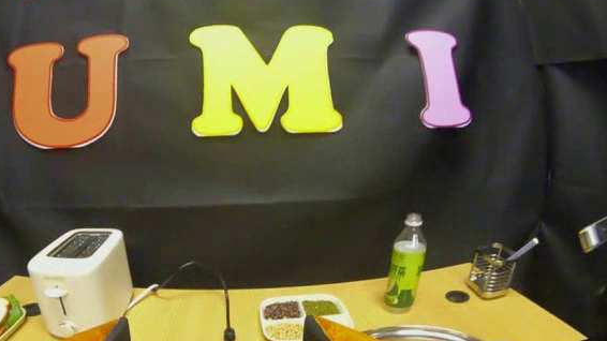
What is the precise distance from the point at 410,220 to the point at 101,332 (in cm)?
53.5

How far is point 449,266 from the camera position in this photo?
80.8 centimetres

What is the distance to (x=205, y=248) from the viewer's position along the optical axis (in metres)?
0.75

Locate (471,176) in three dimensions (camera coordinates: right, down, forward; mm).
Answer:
(469, 16, 870)

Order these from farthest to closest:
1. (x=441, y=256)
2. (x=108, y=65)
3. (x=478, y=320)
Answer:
(x=441, y=256), (x=108, y=65), (x=478, y=320)

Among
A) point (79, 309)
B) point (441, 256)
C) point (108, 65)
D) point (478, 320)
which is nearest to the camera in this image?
point (79, 309)

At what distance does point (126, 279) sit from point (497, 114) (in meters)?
1.06

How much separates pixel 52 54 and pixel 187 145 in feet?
1.43

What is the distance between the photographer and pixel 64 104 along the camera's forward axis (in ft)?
2.11

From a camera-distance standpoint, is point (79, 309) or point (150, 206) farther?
point (150, 206)

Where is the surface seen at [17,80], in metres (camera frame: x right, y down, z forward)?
(-0.674, -0.259, 0.589)

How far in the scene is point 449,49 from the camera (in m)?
0.84

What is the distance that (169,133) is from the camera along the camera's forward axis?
2.366 feet

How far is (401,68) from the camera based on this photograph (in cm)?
81.6

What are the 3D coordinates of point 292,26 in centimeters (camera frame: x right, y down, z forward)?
(-1.2, -39.9, 77.5)

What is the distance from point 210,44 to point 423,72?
1.770ft

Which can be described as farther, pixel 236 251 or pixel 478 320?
pixel 236 251

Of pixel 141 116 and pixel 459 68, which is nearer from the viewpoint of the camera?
pixel 141 116

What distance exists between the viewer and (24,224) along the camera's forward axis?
618 millimetres

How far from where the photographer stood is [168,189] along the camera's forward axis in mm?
727

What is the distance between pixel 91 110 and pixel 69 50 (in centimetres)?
19.0

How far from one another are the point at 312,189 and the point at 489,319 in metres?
0.51

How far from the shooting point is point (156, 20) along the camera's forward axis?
2.249ft
